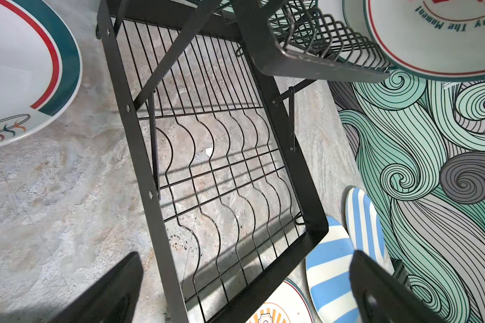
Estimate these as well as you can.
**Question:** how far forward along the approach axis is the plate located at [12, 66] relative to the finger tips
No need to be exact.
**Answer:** 17 centimetres

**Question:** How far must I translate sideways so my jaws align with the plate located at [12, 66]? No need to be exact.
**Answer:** Left: 25 centimetres

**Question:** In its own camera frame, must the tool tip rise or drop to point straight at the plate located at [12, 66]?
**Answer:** Up

